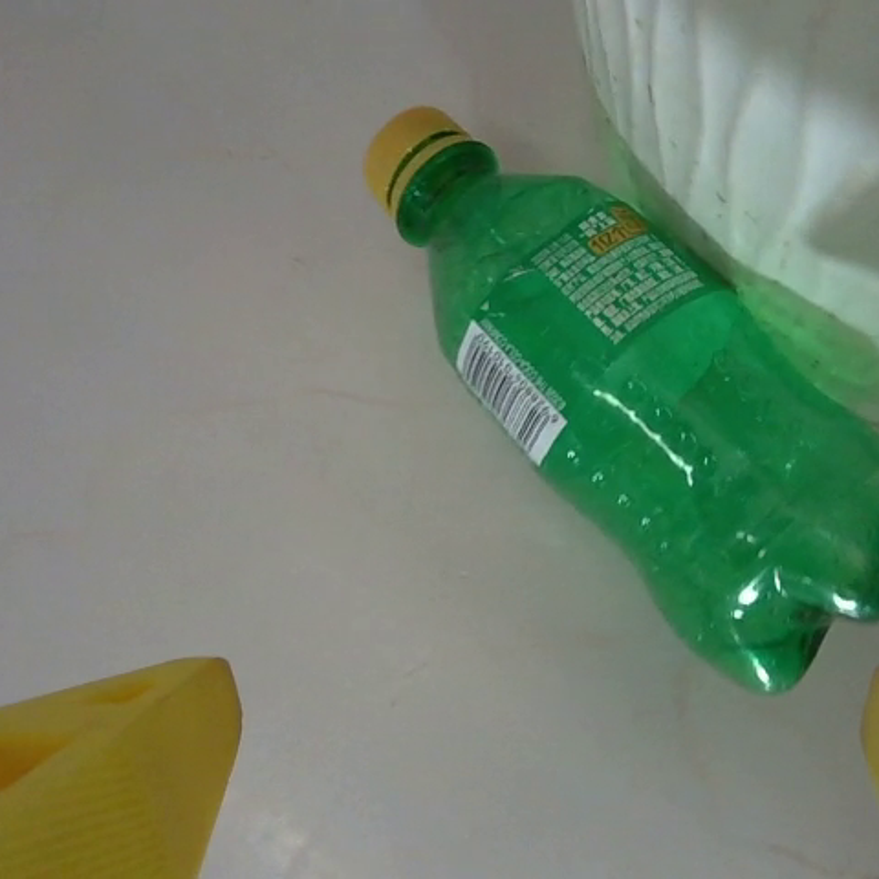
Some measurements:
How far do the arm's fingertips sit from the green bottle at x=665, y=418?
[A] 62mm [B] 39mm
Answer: A
